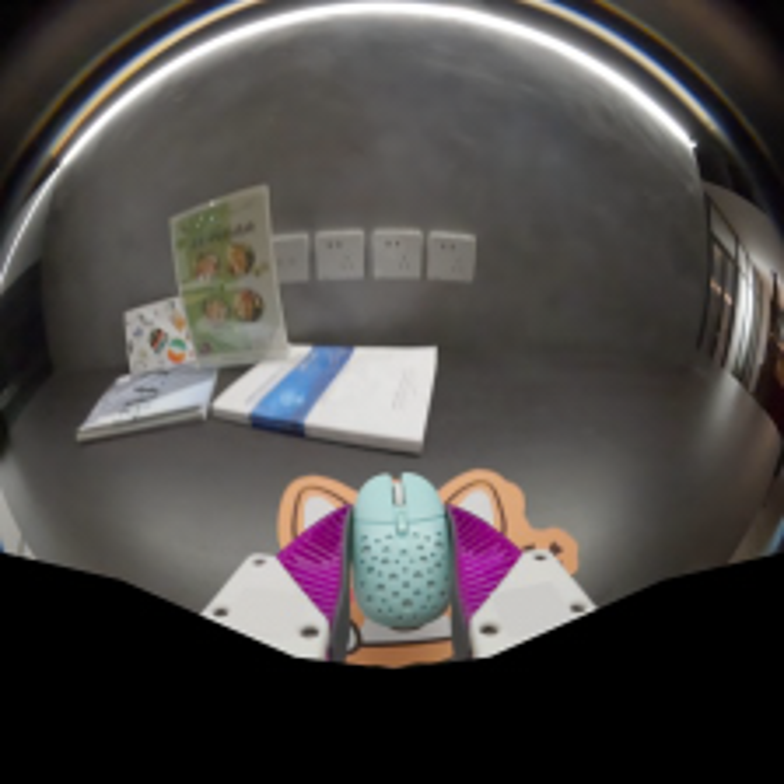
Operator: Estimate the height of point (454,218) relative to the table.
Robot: 26.5 centimeters
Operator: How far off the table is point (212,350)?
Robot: 4.4 centimeters
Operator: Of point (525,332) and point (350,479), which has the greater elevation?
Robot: Point (525,332)
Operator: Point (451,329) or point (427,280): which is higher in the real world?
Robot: Point (427,280)
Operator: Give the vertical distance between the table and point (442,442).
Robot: 0.0 centimeters
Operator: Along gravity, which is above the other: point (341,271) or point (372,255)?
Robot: Point (372,255)
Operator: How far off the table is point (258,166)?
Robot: 39.3 centimeters
